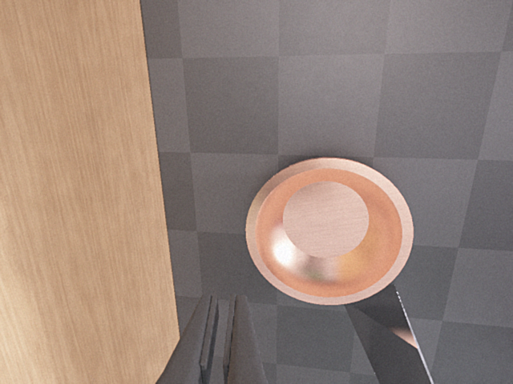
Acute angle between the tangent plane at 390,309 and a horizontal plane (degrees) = 90°
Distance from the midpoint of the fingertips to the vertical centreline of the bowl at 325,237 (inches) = 1.6 inches
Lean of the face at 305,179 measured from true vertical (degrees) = 47°
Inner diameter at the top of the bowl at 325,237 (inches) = 2.9 inches
